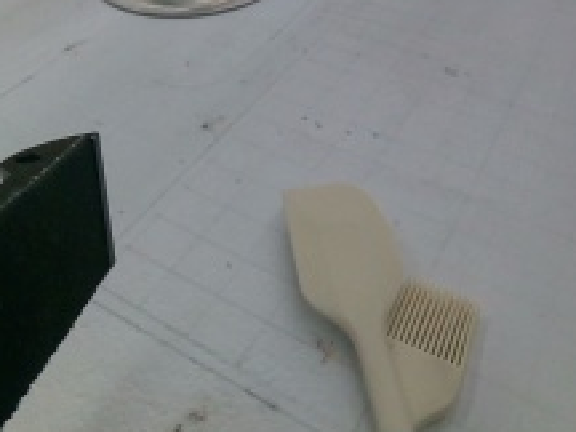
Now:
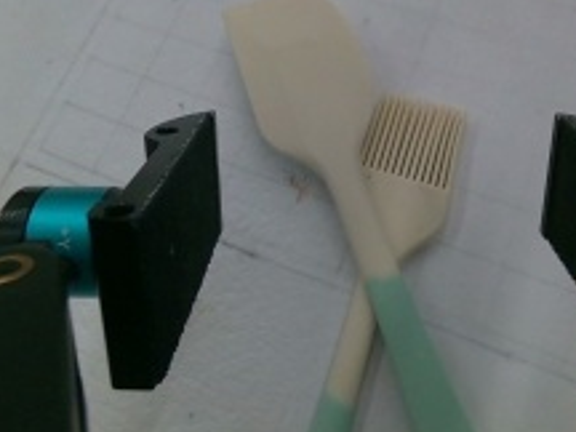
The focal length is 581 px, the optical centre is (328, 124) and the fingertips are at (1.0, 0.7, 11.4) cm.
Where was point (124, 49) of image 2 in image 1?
[187, 212]
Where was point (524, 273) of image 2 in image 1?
out of view
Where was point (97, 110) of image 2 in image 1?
[153, 257]
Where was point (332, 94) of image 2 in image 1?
[367, 268]
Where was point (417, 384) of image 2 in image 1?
out of view
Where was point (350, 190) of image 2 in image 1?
[375, 352]
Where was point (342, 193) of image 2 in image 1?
[368, 354]
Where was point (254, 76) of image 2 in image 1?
[302, 244]
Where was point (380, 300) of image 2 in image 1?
out of view
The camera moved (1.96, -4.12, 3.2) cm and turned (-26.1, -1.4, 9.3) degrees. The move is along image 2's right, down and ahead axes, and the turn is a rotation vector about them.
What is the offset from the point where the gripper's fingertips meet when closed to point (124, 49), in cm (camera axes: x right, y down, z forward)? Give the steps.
Same point in image 1: (187, 212)
Lens distortion: small
With the camera's turn undone = (187, 212) rotated by (26.1, 1.4, -9.3) degrees = (193, -36)
Disparity in y = -36 − 49 = -85 px
Pixels from centre = -36 − 124 = -160 px
Depth = (focal length × move down − pixels from centre × move ahead) / disparity = (581 × (-4.12) − (-160) × 3.2) / (-85) = (-2393.72 − (-512)) / (-85) = -1881.72 / (-85) = 22.1 cm
Right of the camera = (x − centre x) × depth / focal length = (124 − 328) × 22.1 / 581 = -7.8 cm
Down from the camera = (y − centre y) × depth / focal length = (49 − 124) × 22.1 / 581 = -2.9 cm
Offset = (right, down, depth) − fingertips = (-7.8, -2.9, 22.1) − (1.0, 0.7, 11.4) = (-8.8, -3.6, 10.7) cm
Is that point where the fingertips would close? no
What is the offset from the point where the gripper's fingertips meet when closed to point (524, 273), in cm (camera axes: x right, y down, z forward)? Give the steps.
Same point in image 1: out of view, so can't triangulate
Estimated depth ≈ 18.0 cm
Right of the camera = (x − centre x) × depth / focal length = (524 − 328) × 18.0 / 581 = 6.1 cm
Down from the camera = (y − centre y) × depth / focal length = (273 − 124) × 18.0 / 581 = 4.6 cm
Offset = (right, down, depth) − fingertips = (6.1, 4.6, 18.0) − (1.0, 0.7, 11.4) = (5.1, 3.9, 6.6) cm
Is that point where the fingertips would close? no
